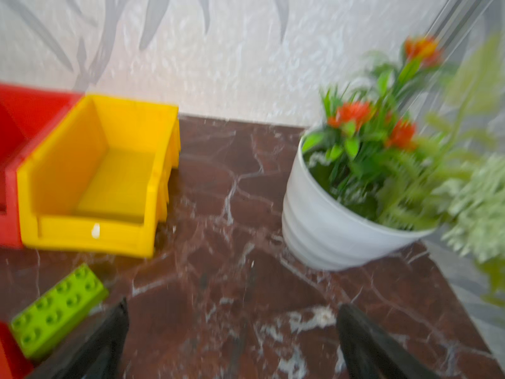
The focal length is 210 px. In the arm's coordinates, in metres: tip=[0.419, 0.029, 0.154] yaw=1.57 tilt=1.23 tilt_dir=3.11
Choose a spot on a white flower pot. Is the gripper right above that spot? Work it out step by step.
White flower pot: at (327, 230)
Spot straight below the gripper: (217, 361)
Gap right in the picture ≈ 0.087 m
Gap up in the picture ≈ 0.075 m
Picture right, in the arm's axes = (cos(yaw), sin(yaw)) = (cos(1.57), sin(1.57)) = (0.001, 1.000)
Picture up, in the arm's axes = (-sin(yaw), cos(yaw)) = (-1.000, 0.001)
Move = gap right · picture right + gap up · picture up = 0.087 · (0.001, 1.000) + 0.075 · (-1.000, 0.001) = (-0.075, 0.087) m
New position = tip + move = (0.419, 0.029) + (-0.075, 0.087) = (0.344, 0.116) m
Length of the move = √((-0.075)² + 0.087²) = 0.115 m
Lined up (within 0.02 m)? 0.115 ≥ 0.02, so no
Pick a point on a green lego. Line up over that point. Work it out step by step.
Green lego: at (61, 309)
Spot straight below the gripper: (217, 361)
Gap right in the picture ≈ -0.139 m
Gap up in the picture ≈ 0.028 m
Picture right, in the arm's axes = (cos(yaw), sin(yaw)) = (cos(1.57), sin(1.57)) = (0.001, 1.000)
Picture up, in the arm's axes = (-sin(yaw), cos(yaw)) = (-1.000, 0.001)
Move = gap right · picture right + gap up · picture up = -0.139 · (0.001, 1.000) + 0.028 · (-1.000, 0.001) = (-0.028, -0.139) m
New position = tip + move = (0.419, 0.029) + (-0.028, -0.139) = (0.391, -0.110) m
Length of the move = √((-0.028)² + (-0.139)²) = 0.142 m
Lined up before moving (within 0.02 m)? 0.142 ≥ 0.02, so no
